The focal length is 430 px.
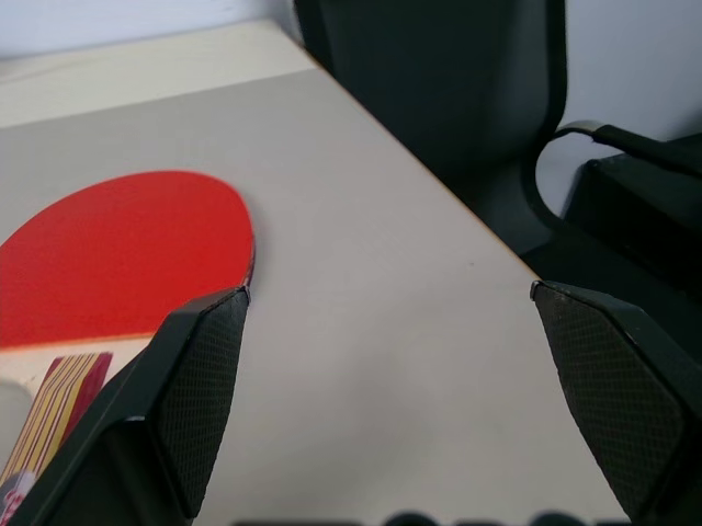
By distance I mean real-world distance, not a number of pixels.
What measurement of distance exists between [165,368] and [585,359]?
7.5cm

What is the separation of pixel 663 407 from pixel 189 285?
8.81 inches

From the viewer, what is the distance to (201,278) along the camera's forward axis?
242 millimetres

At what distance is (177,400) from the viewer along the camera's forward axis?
0.064 m

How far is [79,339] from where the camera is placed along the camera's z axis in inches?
8.71

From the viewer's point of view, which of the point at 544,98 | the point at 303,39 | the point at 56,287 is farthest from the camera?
the point at 544,98

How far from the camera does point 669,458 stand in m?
0.061

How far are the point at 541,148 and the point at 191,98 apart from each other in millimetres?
677

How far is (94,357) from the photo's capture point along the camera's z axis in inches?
8.39

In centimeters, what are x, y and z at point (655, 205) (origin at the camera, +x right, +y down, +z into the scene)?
(59.2, -11.5, 82.6)

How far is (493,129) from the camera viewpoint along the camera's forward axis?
79.6 cm

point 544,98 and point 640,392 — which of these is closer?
point 640,392

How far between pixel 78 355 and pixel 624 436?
0.769ft

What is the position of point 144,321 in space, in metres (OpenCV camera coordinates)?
(-0.108, 0.030, 0.226)

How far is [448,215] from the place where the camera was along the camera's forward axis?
0.931 ft

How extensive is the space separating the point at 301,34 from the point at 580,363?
0.587 meters

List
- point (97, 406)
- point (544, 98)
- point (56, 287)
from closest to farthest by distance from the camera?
1. point (97, 406)
2. point (56, 287)
3. point (544, 98)

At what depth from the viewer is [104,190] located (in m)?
0.313

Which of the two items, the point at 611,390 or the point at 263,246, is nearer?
the point at 611,390

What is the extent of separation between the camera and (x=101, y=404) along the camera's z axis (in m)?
0.060

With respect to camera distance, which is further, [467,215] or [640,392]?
[467,215]

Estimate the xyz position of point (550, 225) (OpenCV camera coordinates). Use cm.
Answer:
(35.8, -7.1, 76.4)

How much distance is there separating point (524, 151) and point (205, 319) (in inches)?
35.26
